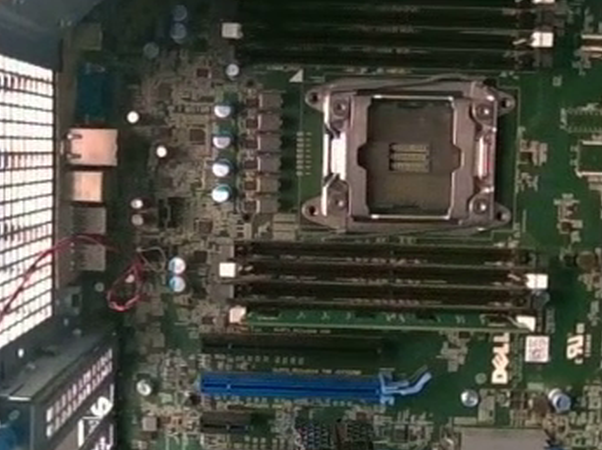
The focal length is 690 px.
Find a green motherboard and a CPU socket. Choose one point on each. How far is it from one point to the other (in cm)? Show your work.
Green motherboard: pixel (377, 164), depth ~ 34.0 cm
CPU socket: pixel (407, 142), depth ~ 34.0 cm
Offset across the image ~ 1.8 cm
Depth offset = 34.0 - 34.0 = 0.0 cm
Distance = sqrt(offset across the image**2 + depth offset**2) = sqrt(1.8**2 + 0.0**2) = 1.8 cm
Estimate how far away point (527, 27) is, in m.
0.333
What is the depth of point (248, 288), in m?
0.343
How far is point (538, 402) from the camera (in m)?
0.345
